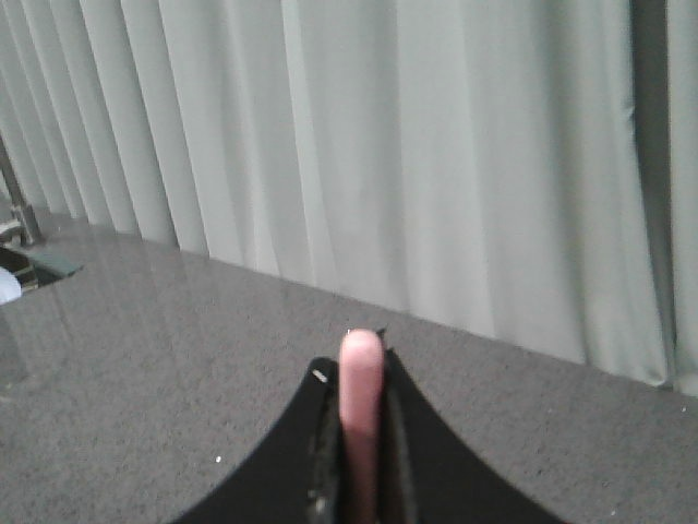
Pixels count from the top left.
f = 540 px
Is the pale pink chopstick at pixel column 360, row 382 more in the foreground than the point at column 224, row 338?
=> yes
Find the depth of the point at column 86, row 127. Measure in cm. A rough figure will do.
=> 114 centimetres.
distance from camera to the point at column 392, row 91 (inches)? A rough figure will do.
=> Around 26 inches.
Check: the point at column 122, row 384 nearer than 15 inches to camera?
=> no
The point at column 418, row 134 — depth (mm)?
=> 670 millimetres.
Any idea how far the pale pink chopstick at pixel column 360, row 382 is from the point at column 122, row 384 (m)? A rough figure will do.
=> Approximately 0.69 metres.
